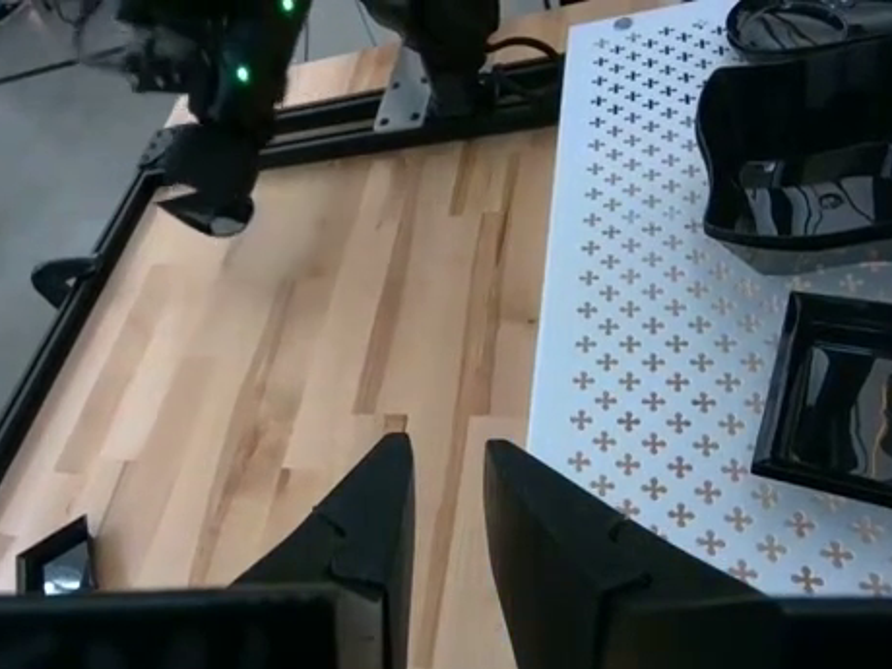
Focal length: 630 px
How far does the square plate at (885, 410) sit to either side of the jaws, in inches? 5.2 right
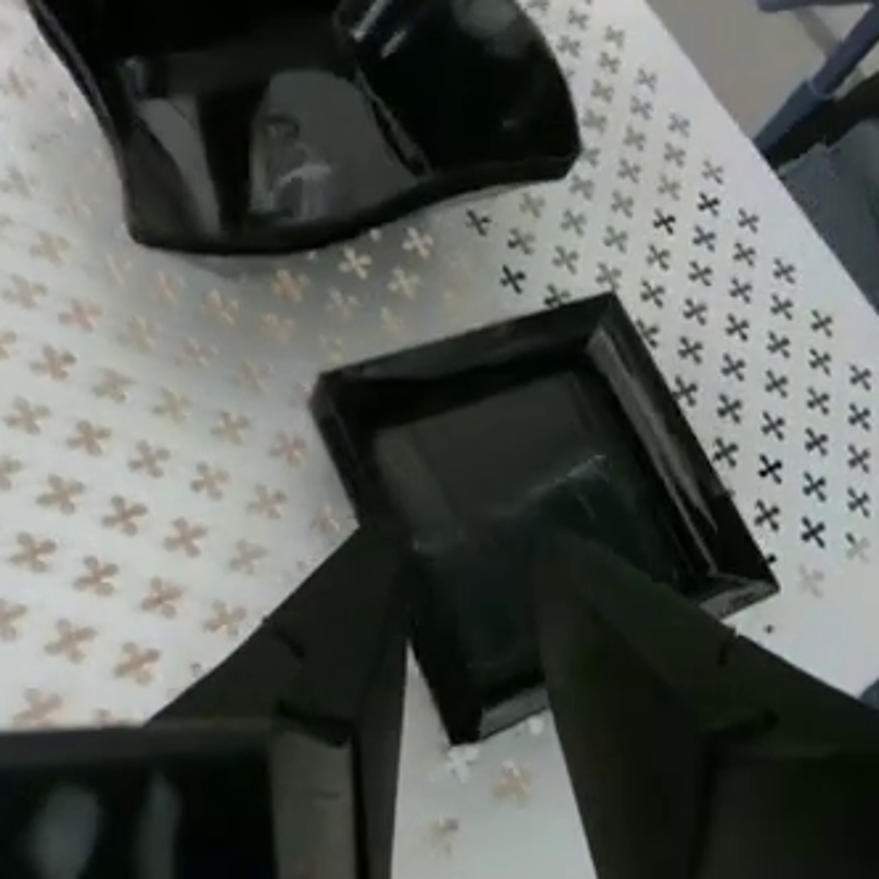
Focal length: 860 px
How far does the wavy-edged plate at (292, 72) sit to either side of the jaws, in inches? 1.4 left
